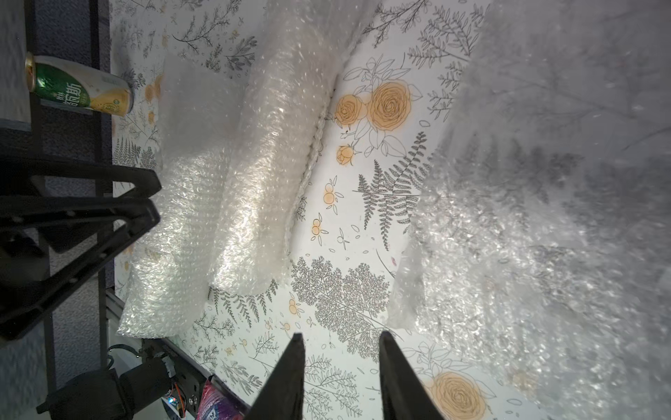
1. How far apart, point to point, are the spot at pixel (491, 372) and the floral tablecloth seen at (345, 218)? In mm, please. Format: JSON
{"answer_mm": 165}
2. Give the depth of the floral tablecloth seen at (345, 218) relative to the camera. In mm, please. Format: JSON
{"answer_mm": 237}
3. Let me know how far beyond the spot at pixel (492, 258) the spot at pixel (396, 81) sits along the viewing direction. In mm, please. Format: JSON
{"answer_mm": 29}
4. Seen from the camera, which is farther off, the spot at pixel (491, 372) or the spot at pixel (215, 381)? Format: JSON
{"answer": "spot at pixel (215, 381)"}
